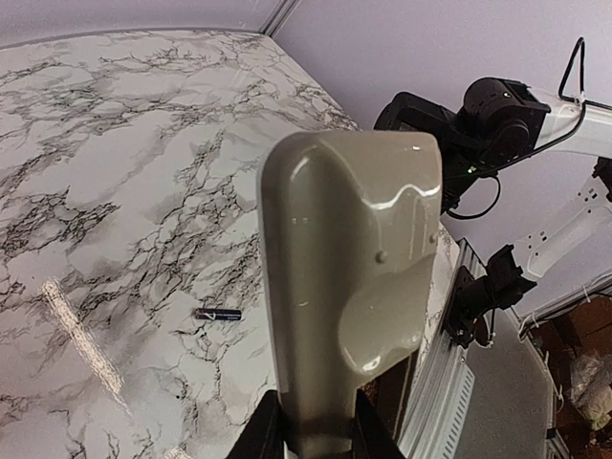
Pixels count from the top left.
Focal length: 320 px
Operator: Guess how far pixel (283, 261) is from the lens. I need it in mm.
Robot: 62 millimeters
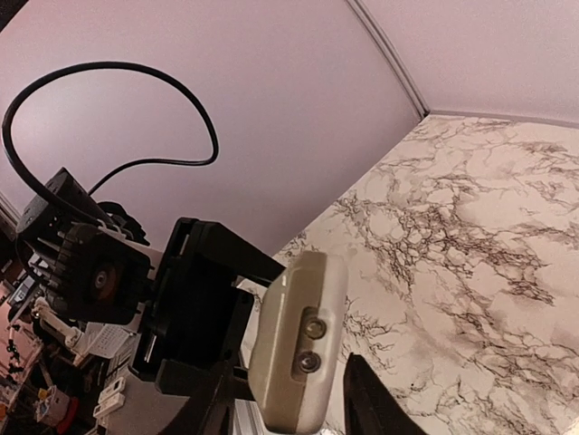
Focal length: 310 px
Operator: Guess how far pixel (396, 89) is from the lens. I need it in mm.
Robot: 793 millimeters
